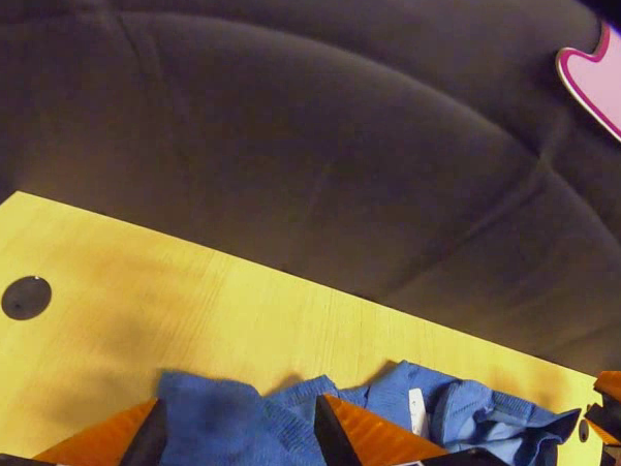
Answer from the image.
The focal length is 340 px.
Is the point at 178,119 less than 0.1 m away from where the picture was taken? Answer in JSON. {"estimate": false}
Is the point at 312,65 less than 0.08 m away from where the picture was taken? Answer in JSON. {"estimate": false}
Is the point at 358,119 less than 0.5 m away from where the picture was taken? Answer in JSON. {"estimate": true}
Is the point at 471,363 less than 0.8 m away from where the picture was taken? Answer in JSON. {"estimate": true}
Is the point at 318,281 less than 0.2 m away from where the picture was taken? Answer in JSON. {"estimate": false}
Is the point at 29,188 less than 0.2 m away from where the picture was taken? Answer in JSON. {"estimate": false}
